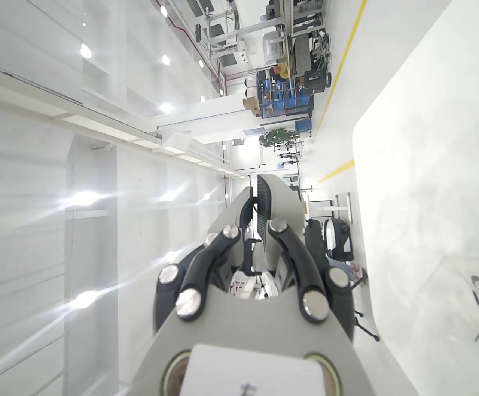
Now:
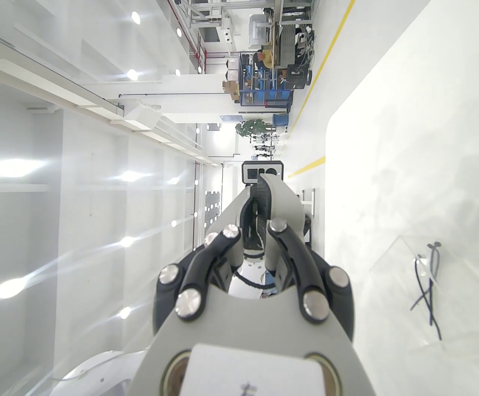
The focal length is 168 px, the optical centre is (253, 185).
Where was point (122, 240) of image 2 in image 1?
[167, 255]
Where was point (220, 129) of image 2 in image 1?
[245, 143]
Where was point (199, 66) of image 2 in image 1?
[220, 89]
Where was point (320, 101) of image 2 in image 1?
[343, 101]
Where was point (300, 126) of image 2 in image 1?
[325, 129]
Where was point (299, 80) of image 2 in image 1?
[318, 84]
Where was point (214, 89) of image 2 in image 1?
[236, 108]
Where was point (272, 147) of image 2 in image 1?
[297, 153]
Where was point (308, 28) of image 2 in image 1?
[321, 33]
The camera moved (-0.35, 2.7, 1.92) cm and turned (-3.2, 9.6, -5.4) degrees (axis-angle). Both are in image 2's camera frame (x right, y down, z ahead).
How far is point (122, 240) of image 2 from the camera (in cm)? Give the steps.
Same point in image 1: (167, 255)
Lens distortion: small
Corrected for the turn = (167, 255) rotated by (3.2, -9.6, 5.4) degrees = (124, 241)
Disparity in x = 124 - 122 = 2 px, too small to triangulate
Depth ~ 412.6 cm
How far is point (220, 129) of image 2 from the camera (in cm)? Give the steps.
Same point in image 1: (245, 143)
Lens distortion: small
Corrected for the turn = (245, 143) rotated by (3.2, -9.6, 5.4) degrees = (221, 130)
Disparity in x = 221 - 220 = 1 px, too small to triangulate
Depth ~ 715.8 cm
